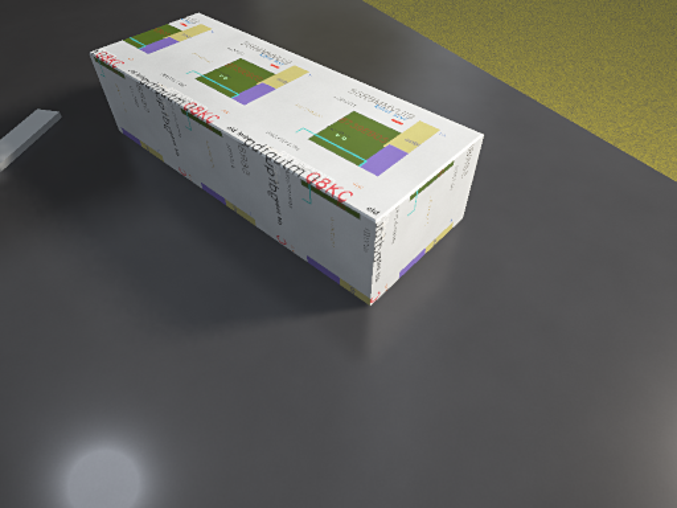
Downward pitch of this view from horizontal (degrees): 47
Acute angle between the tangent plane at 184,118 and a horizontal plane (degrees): 89
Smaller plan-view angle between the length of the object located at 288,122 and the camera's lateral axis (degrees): 42
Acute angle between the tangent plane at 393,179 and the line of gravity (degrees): 90
